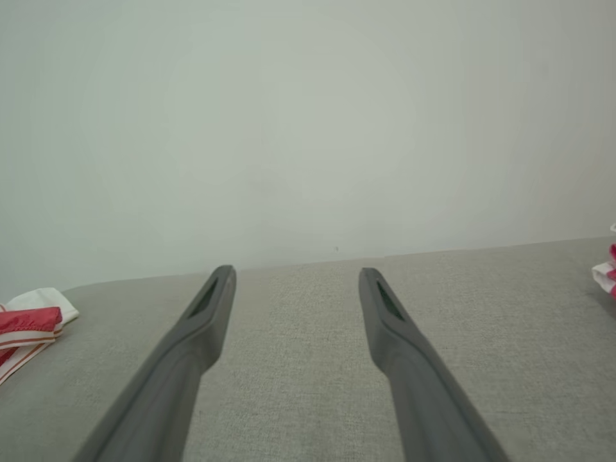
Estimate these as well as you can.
Which is closer to where the photo was taken from, the spot at (555, 393) or the spot at (418, 294)? -> spot at (555, 393)
Depth estimate for the spot at (593, 423), please. Report lengths in inches. Leave out the unit. -> 7
Tell me the distance between the spot at (392, 71) and the spot at (166, 117). Report lengths in inches. Leave out the unit. -> 18
